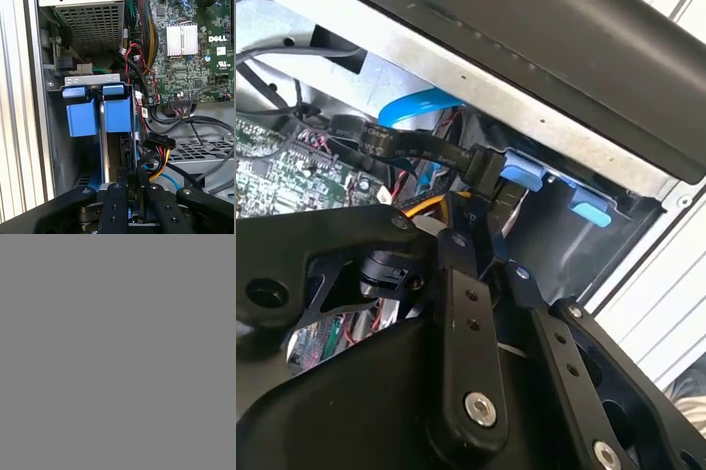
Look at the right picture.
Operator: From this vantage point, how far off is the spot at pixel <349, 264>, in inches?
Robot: ~4.0 inches
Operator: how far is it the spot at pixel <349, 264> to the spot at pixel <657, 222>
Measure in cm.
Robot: ~11.2 centimetres
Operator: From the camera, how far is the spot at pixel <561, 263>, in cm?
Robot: ~20.2 centimetres
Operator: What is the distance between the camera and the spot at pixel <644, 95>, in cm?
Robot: ~12.1 centimetres
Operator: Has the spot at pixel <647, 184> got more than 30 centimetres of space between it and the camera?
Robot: no
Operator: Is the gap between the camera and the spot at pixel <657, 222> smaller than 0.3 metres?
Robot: yes
